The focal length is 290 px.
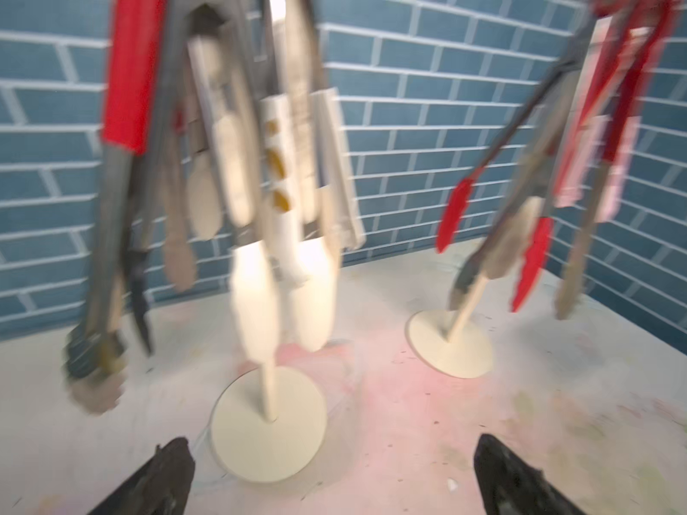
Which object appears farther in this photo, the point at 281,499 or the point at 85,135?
the point at 85,135

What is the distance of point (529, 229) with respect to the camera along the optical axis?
292mm

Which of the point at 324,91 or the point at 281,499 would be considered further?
the point at 281,499

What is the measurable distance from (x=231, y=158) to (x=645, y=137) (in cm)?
80.5

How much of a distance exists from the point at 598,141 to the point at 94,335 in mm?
437

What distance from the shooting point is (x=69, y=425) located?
30.6cm

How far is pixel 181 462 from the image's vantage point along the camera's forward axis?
80 mm

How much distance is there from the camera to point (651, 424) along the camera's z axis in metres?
0.414

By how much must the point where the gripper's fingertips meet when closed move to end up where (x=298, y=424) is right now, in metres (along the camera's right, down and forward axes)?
(-0.051, 0.134, 0.246)

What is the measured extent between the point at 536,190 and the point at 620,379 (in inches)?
15.95

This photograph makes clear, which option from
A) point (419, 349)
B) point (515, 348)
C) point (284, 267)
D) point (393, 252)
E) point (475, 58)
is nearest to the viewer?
point (284, 267)

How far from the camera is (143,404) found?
1.098ft

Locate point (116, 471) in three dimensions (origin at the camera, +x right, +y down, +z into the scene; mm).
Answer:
(-237, 208, 277)

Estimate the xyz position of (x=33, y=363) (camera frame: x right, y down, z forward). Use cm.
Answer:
(-41.2, 13.1, 35.7)

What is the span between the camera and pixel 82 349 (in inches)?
6.89

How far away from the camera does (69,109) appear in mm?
317

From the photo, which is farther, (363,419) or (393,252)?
(393,252)

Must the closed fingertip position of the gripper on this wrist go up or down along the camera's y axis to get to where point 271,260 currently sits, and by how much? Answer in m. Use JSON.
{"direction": "up", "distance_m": 0.053}

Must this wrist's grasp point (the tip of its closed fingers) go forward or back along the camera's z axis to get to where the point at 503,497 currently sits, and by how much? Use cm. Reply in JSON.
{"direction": "back", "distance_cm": 1.8}

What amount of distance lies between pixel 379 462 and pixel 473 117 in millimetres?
629

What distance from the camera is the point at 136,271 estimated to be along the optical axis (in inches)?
6.73

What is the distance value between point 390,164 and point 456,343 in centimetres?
34.2

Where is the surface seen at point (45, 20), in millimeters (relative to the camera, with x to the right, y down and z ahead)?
(-289, -215, 282)

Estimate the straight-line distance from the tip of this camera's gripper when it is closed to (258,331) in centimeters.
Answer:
10.3

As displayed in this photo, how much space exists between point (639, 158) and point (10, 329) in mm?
1122

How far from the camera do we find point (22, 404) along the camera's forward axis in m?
0.317

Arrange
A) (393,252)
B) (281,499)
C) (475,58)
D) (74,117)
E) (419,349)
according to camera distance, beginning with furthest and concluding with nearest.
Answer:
(393,252)
(475,58)
(419,349)
(74,117)
(281,499)
